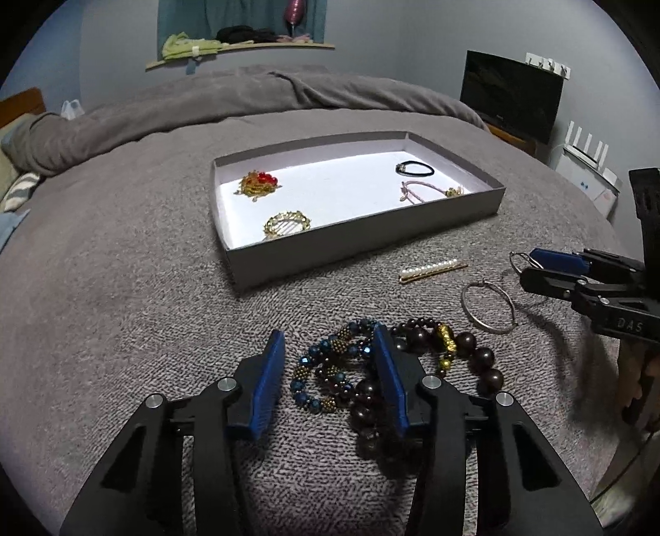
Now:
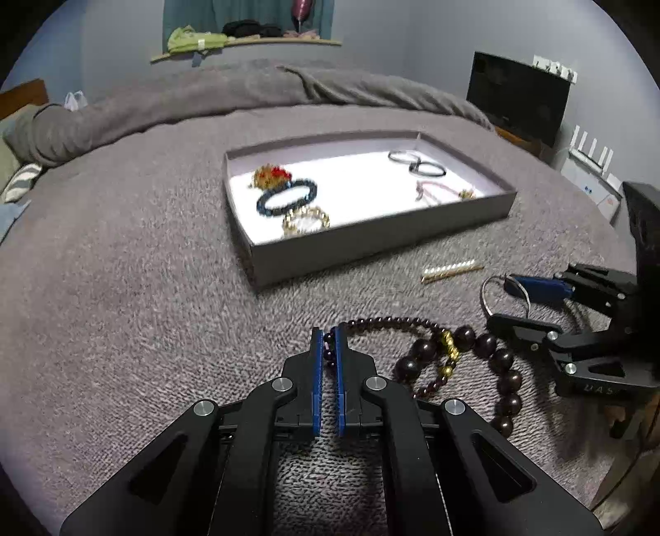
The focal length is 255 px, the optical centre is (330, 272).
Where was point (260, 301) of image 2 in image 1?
[240, 303]
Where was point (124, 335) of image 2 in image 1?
[116, 337]
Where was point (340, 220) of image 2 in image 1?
[319, 223]
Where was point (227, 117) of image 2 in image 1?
[220, 124]
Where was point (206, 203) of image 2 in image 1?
[194, 211]
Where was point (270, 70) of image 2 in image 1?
[262, 77]
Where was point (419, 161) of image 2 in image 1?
[406, 161]
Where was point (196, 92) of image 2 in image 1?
[189, 100]
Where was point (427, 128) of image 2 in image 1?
[416, 129]
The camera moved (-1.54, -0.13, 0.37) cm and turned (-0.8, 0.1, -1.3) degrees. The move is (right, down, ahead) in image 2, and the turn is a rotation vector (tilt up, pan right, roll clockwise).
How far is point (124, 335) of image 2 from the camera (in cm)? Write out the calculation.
Same point in image 1: (116, 337)
Lens distortion: too large to triangulate
Estimated depth ~ 12.2 cm
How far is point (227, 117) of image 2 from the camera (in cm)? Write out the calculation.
Same point in image 1: (220, 124)
Lens distortion: too large to triangulate
Estimated depth ~ 49.5 cm
